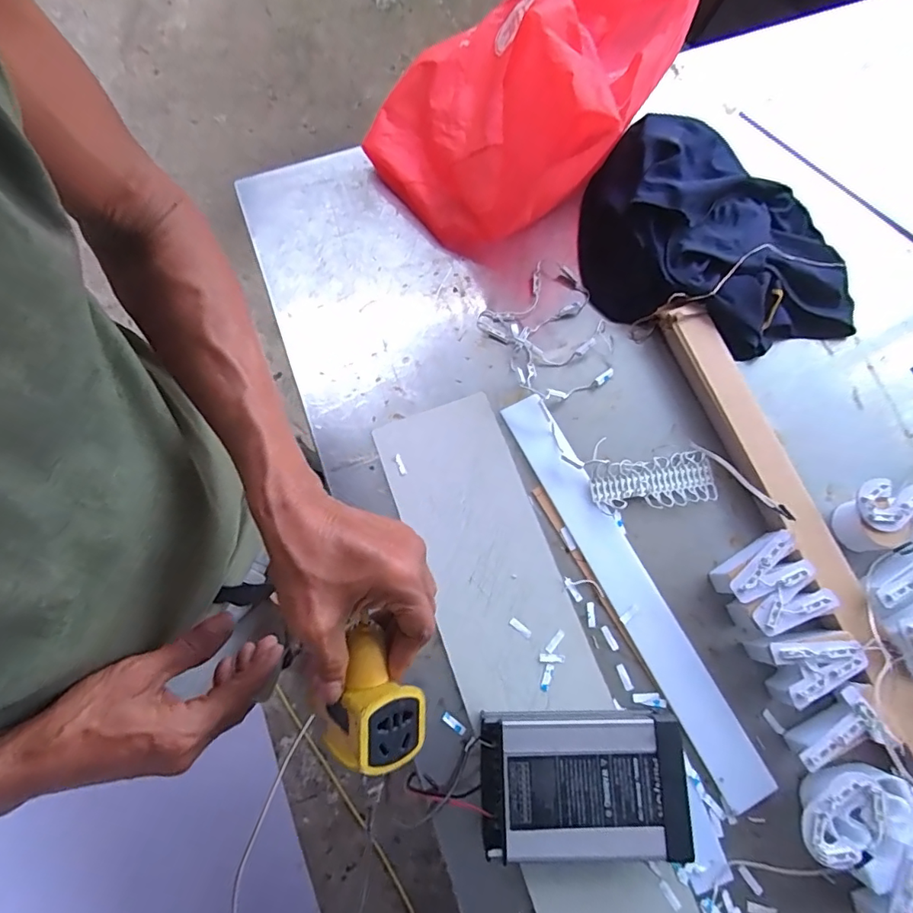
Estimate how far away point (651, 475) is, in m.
0.55
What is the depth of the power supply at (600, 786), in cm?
46.8
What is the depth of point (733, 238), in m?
0.57
